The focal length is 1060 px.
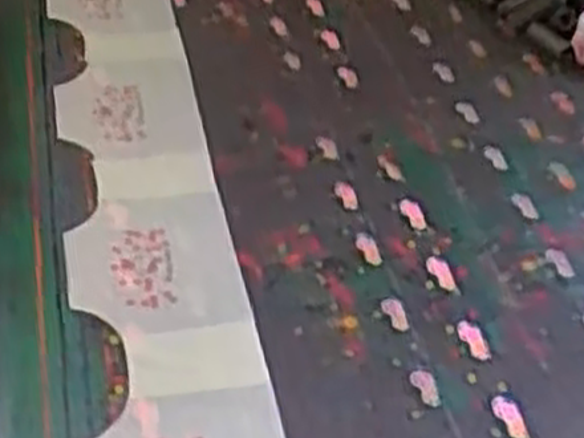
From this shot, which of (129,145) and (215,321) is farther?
(129,145)

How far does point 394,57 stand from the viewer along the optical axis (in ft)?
3.580

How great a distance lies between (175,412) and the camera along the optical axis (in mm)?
737

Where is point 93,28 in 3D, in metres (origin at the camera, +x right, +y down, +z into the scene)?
(-0.226, -0.216, 1.197)

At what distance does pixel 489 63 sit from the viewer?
43.29 inches

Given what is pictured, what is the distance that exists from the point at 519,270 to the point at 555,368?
0.367ft

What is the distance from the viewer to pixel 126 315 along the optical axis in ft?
2.645

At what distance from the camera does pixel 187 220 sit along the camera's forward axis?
2.946 ft

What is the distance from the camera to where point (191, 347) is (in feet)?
2.575

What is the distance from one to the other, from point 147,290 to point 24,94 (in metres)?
0.291

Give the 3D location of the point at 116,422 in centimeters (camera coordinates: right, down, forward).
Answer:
(-12.1, 14.0, 72.5)

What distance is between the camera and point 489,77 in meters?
1.082

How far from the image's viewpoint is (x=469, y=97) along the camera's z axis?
1072mm

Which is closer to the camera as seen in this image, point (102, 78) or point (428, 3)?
point (102, 78)

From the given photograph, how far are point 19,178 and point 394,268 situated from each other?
0.344m

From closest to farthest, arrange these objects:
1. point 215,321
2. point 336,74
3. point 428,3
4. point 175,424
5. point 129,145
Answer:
point 175,424 < point 215,321 < point 129,145 < point 336,74 < point 428,3

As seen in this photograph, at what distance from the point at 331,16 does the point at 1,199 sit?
47.6cm

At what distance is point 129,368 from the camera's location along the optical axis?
76.4 cm

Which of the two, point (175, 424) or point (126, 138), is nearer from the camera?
point (175, 424)

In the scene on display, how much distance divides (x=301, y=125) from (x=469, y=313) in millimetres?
285

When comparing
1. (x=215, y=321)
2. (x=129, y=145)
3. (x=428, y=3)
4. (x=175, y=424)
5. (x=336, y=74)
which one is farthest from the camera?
(x=428, y=3)

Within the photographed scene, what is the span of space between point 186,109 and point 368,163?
0.184 meters

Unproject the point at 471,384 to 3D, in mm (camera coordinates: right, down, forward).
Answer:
(131, 121, 783)
